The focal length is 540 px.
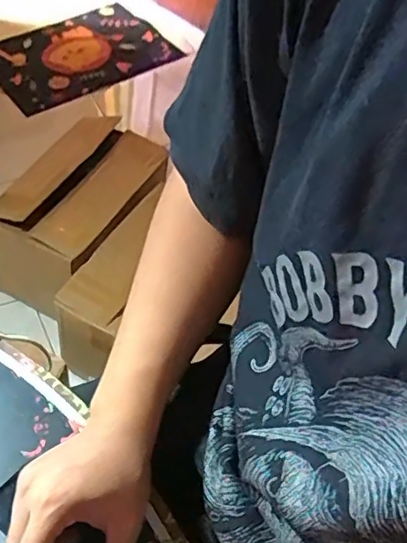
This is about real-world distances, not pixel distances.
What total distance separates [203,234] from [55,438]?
202 millimetres

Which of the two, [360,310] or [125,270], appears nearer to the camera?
[360,310]

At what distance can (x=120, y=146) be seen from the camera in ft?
3.990

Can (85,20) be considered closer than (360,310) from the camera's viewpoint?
No

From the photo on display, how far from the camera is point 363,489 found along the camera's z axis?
0.905 feet

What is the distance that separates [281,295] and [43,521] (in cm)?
20.3

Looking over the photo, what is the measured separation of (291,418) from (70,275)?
73.1 centimetres

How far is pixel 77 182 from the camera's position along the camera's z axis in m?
1.138

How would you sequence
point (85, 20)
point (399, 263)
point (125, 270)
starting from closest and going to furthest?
point (399, 263)
point (125, 270)
point (85, 20)

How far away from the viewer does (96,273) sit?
99.7 centimetres

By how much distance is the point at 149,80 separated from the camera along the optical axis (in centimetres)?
219.7

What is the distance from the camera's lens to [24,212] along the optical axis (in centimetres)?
102.8

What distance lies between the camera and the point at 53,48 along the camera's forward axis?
6.022 feet

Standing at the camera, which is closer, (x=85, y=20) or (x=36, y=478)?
(x=36, y=478)

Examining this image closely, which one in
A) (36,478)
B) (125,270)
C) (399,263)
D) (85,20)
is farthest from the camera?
(85,20)

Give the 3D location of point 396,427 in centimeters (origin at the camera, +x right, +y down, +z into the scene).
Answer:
(9.5, 8.0, 28.3)

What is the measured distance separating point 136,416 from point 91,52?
1665 mm

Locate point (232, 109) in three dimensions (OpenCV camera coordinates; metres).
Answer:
(0.012, -0.088, 0.365)

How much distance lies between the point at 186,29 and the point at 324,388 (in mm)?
2218

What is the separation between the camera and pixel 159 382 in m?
0.402

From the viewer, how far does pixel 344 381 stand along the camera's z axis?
313mm

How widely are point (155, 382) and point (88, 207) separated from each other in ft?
2.491

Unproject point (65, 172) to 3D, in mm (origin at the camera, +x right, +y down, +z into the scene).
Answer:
(-279, -188, 1135)
